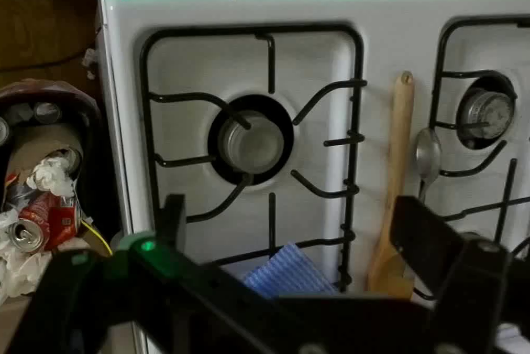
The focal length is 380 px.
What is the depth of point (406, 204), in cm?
14.9
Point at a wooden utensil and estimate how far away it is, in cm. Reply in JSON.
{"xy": [387, 283], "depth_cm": 49.0}
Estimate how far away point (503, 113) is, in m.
0.477
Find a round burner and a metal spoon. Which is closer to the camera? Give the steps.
Round burner: at (252, 151), depth: about 40.1 cm
Metal spoon: at (427, 152), depth: about 45.2 cm
Comparison: 40.1 < 45.2
Answer: round burner
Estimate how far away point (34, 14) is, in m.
1.048
